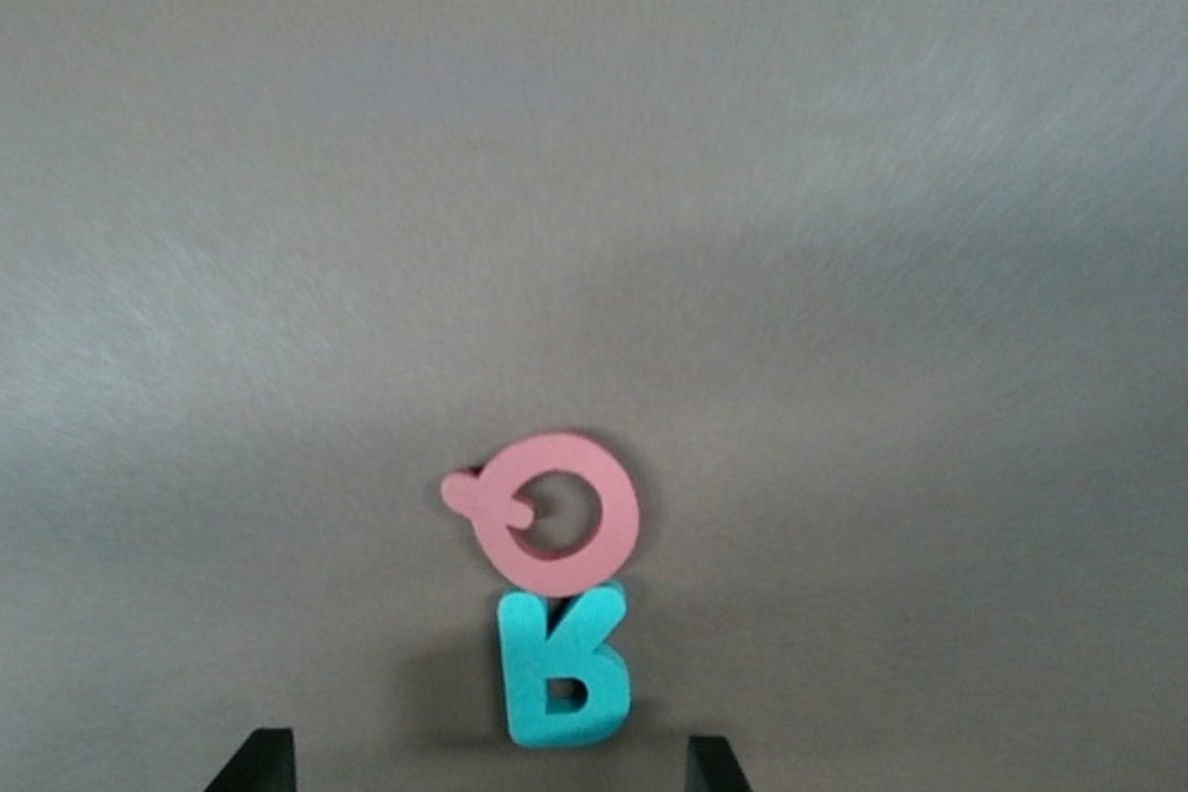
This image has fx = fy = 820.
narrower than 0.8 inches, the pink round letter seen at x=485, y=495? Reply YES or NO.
NO.

